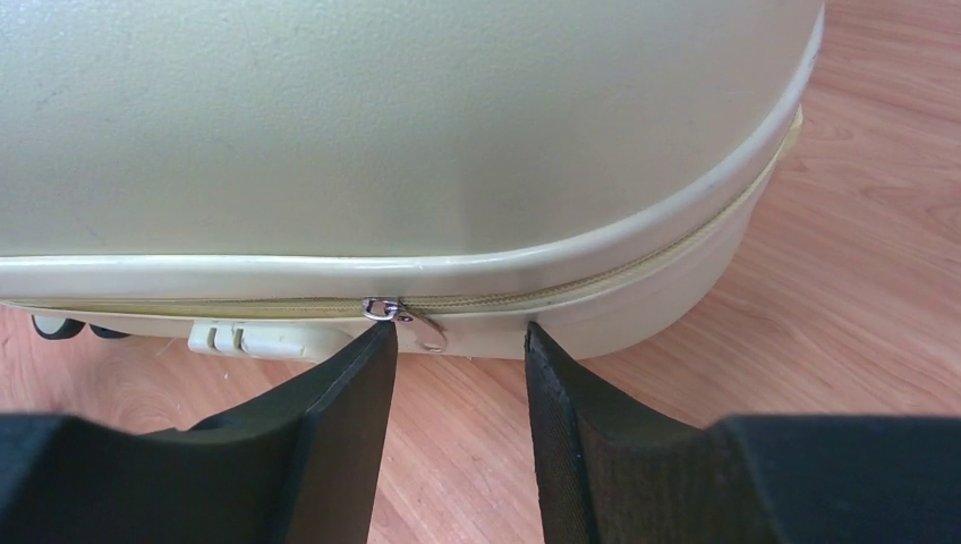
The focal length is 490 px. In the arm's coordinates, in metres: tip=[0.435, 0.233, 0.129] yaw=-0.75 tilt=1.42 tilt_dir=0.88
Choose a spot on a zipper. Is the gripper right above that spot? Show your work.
Zipper: at (589, 289)
Going straight down, the gripper lands at: (456, 333)
Offset right in the image ≈ 0.042 m
Offset up in the image ≈ 0.001 m
Image right, in the arm's axes = (cos(yaw), sin(yaw)) = (cos(-0.75), sin(-0.75)) = (0.732, -0.682)
Image up, in the arm's axes = (-sin(yaw), cos(yaw)) = (0.682, 0.732)
Move = offset right * image right + offset up * image up = 0.042 * (0.732, -0.682) + 0.001 * (0.682, 0.732) = (0.031, -0.028) m
New position = tip + move = (0.435, 0.233) + (0.031, -0.028) = (0.466, 0.205) m
Distance to move = sqrt(0.031^2 + (-0.028)^2) = 0.042 m
Lined up (within 0.02 m)? 0.042 >= 0.02, so no
